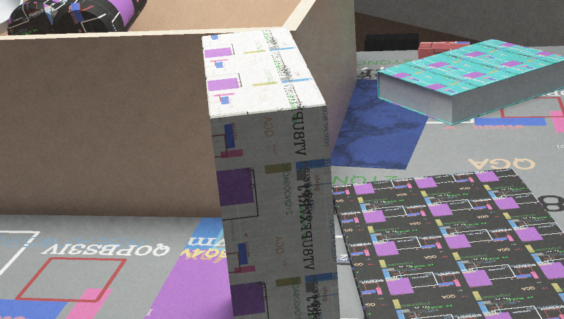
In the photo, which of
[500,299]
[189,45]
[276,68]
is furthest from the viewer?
[189,45]

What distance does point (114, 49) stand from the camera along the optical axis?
0.712 m

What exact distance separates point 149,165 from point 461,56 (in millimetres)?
463

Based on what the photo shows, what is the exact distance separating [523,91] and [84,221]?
0.517 m

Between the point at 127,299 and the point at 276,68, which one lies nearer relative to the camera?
the point at 276,68

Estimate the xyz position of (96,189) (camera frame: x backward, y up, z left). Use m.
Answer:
(-0.771, -0.028, 0.170)

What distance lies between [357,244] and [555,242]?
151 mm

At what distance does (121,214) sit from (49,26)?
0.301m

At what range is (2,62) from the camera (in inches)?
29.01

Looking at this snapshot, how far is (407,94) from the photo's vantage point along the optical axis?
97.5 centimetres

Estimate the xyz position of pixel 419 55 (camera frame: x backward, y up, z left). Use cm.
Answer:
(-112.8, 14.0, -18.4)

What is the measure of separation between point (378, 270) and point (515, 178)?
0.198 metres

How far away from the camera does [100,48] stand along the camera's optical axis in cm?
71.4

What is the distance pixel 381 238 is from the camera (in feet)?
2.200

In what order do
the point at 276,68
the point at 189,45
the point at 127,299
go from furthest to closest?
1. the point at 189,45
2. the point at 127,299
3. the point at 276,68

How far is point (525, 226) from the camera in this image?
669 mm

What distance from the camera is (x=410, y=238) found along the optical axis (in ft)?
2.184

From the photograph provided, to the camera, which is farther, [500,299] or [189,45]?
[189,45]

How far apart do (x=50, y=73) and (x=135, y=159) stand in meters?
0.105

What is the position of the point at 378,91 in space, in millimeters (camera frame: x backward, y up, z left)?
(-1018, 83, -117)

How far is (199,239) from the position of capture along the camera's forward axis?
72.2 cm

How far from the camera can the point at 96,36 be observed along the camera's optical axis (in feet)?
2.331

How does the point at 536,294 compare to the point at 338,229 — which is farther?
the point at 338,229
